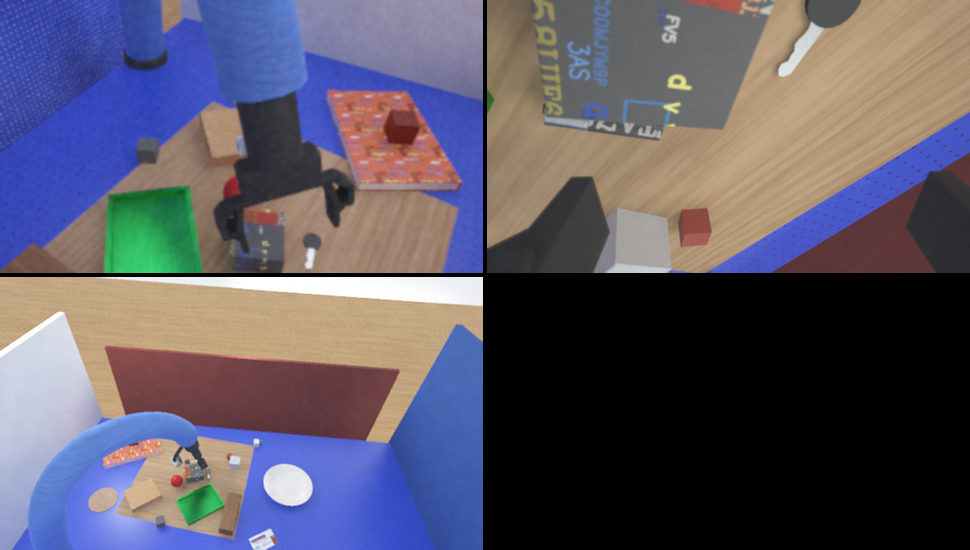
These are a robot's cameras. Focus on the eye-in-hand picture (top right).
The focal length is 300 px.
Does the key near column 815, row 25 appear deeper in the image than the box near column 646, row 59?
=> Yes.
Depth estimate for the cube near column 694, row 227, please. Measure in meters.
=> 0.220
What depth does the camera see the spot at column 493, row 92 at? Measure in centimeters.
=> 12.7
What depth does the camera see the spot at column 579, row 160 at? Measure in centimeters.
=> 16.7
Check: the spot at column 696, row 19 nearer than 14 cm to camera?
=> Yes.
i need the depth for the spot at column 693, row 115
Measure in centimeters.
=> 11.7
